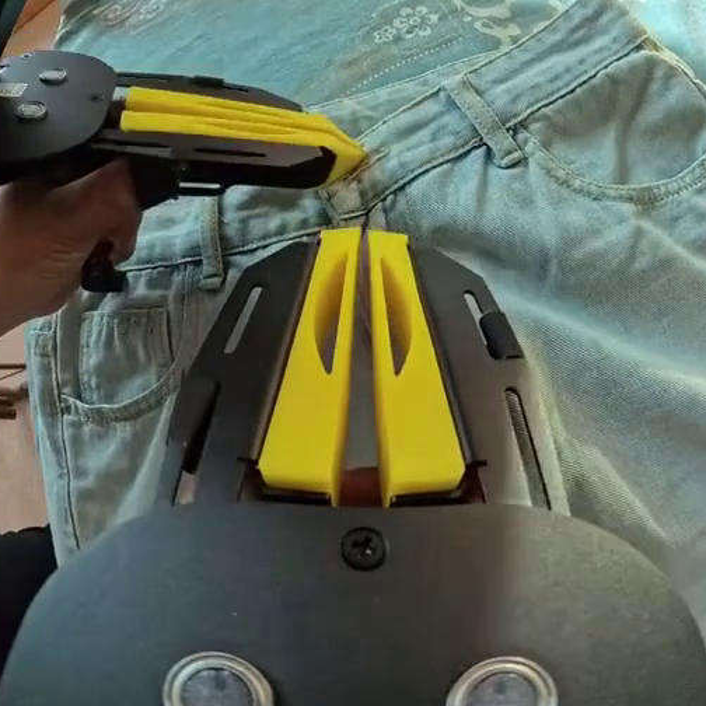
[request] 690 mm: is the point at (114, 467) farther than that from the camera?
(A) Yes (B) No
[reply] (B)
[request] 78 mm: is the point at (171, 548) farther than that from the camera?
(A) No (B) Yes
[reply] (A)
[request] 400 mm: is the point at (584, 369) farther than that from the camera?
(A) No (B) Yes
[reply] (A)
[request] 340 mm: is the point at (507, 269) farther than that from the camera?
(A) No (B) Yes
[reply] (A)
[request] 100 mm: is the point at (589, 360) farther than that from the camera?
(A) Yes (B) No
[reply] (A)
